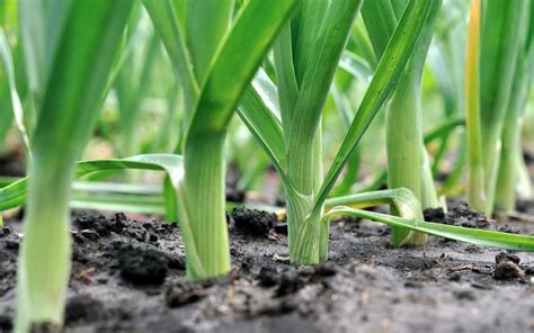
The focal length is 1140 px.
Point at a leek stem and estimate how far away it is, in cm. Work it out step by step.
Location: (206, 206)
Edge pixels: (206, 135), (208, 277)
Apparent size = √((208 − 206)² + (277 − 135)²) = 142 px
Real size ≈ 8.0 cm
Depth = focal length × real size ÷ apparent size = 1140 × 8.0 ÷ 142 = 64.2 cm
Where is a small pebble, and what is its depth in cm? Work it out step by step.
Location: (507, 271)
Edge pixels: (494, 271), (522, 271)
Apparent size = 522 − 494 = 28 px
Real size ≈ 1.8 cm
Depth = focal length × real size ÷ apparent size = 1140 × 1.8 ÷ 28 = 73.3 cm
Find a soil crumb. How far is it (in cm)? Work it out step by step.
Location: (254, 221)
Edge pixels: (231, 216), (274, 225)
Apparent size = √((274 − 231)² + (225 − 216)²) = 44 px
Real size ≈ 3.2 cm
Depth = focal length × real size ÷ apparent size = 1140 × 3.2 ÷ 44 = 82.9 cm
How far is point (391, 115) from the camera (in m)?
0.812
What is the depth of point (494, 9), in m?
0.897
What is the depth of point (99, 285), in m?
0.671
